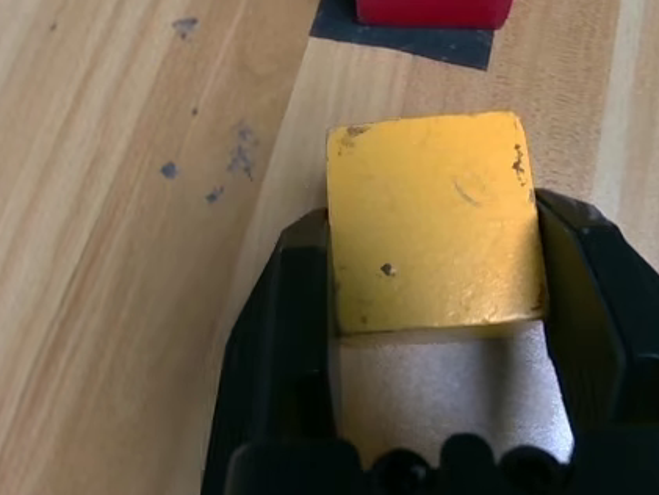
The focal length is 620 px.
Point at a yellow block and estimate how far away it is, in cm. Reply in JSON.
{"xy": [435, 245], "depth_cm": 11.7}
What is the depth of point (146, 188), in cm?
15.5
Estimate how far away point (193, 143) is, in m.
0.158
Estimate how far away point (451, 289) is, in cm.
11.6
